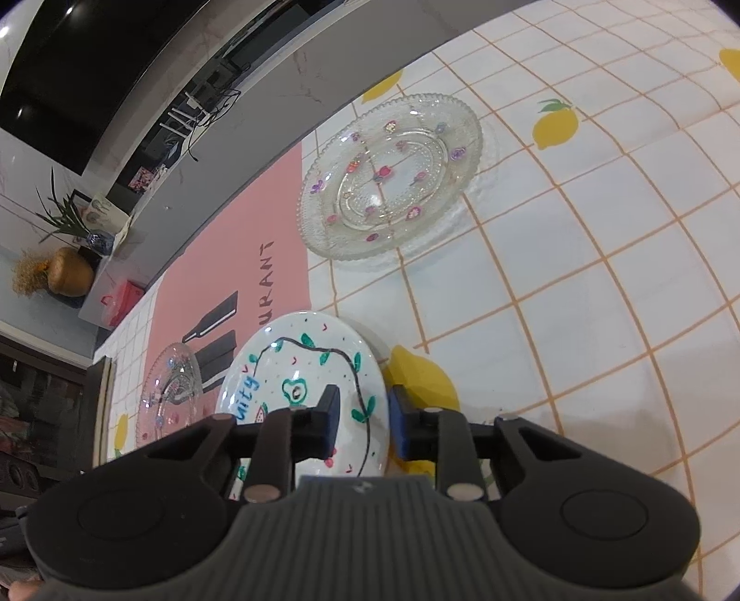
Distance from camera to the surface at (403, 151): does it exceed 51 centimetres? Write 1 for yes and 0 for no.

0

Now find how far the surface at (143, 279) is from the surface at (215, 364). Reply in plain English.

Straight-line distance, the surface at (215, 364) to the surface at (143, 279): 183.1 centimetres.

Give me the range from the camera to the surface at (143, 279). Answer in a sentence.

The surface at (143, 279) lies at roughly 169.1 centimetres from the camera.

